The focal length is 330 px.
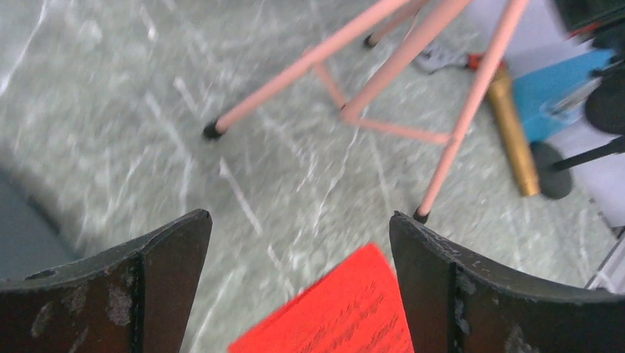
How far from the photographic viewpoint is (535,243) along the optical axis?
532 millimetres

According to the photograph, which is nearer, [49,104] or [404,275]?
[404,275]

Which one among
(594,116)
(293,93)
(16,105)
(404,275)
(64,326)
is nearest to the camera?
(64,326)

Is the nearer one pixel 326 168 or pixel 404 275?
pixel 404 275

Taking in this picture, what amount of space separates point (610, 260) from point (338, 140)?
561 millimetres

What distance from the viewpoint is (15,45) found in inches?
13.30

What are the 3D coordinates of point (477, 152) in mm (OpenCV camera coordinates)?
(276, -39, 549)

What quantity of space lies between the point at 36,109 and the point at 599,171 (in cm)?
90.5

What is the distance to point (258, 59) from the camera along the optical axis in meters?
0.446

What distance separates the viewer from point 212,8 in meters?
0.445

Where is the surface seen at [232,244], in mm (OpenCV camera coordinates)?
(-87, 73, 354)

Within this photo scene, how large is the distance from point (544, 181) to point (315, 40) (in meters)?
0.451

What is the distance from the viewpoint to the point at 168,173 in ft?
1.158

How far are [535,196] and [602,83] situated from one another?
0.286m

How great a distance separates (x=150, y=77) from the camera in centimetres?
38.0

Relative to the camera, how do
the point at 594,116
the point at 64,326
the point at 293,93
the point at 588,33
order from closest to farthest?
the point at 64,326
the point at 588,33
the point at 594,116
the point at 293,93

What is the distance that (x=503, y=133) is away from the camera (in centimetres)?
57.6

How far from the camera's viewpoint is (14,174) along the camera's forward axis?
301 mm

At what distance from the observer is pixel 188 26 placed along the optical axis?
0.422 metres

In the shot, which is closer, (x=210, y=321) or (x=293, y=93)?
(x=210, y=321)

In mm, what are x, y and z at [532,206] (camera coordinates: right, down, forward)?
(377, 52, 558)

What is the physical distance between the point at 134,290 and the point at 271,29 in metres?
0.456

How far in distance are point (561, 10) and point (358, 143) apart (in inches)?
10.11
